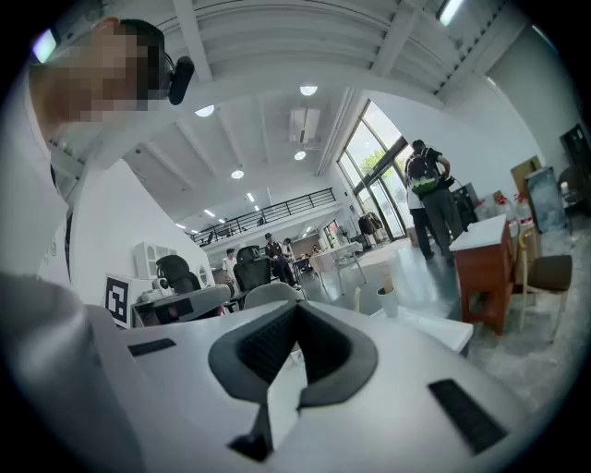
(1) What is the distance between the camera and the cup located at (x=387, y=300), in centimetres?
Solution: Around 47.5 cm.
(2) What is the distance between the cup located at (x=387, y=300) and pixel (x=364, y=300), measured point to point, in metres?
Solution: Around 1.394 m.
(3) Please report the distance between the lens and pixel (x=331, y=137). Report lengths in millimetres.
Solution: Around 4840 mm.
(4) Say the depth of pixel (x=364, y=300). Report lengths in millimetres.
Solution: Around 1619 mm.
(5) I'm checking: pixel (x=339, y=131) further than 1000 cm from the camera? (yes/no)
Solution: No.
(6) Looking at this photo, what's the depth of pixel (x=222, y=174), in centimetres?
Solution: Around 643.6 cm.
